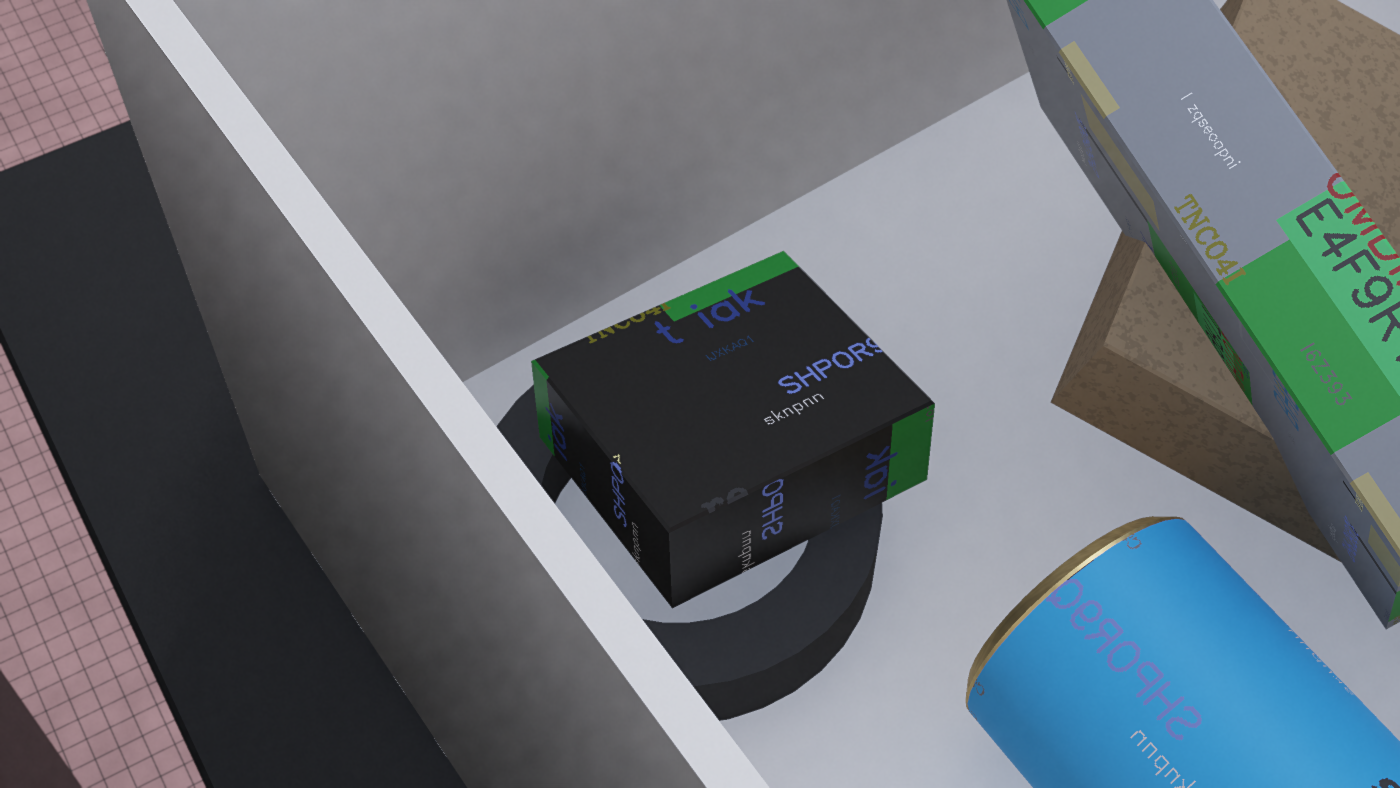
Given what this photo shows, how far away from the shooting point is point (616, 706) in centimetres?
29.7

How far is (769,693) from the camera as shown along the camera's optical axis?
50.9cm

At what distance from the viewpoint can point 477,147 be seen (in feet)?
1.638

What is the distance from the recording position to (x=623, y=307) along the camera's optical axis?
590 mm

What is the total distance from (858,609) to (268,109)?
20.5 centimetres

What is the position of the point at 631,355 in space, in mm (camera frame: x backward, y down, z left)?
(-506, -10, 18)

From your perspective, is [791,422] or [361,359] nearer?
[361,359]

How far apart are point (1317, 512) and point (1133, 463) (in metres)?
0.087

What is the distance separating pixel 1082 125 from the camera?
48.0 cm

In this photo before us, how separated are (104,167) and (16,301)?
5.8cm

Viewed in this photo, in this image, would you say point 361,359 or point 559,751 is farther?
point 559,751

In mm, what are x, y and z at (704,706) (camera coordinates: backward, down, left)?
(-279, 46, -1)

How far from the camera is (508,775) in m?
0.431

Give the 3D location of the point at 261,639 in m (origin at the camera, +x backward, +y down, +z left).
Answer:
(-0.532, 0.069, 0.123)

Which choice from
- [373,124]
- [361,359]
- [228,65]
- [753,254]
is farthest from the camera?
[753,254]

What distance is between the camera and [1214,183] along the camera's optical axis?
0.426m

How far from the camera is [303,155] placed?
46.2 centimetres

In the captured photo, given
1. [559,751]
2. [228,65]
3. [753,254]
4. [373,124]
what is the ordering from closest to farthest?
1. [559,751]
2. [228,65]
3. [373,124]
4. [753,254]

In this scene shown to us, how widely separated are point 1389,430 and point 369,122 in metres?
0.248

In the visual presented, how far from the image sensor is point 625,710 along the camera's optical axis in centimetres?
29.3

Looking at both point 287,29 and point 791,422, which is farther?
point 791,422

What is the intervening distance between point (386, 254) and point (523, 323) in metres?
0.072

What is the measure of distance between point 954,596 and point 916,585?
0.011 metres
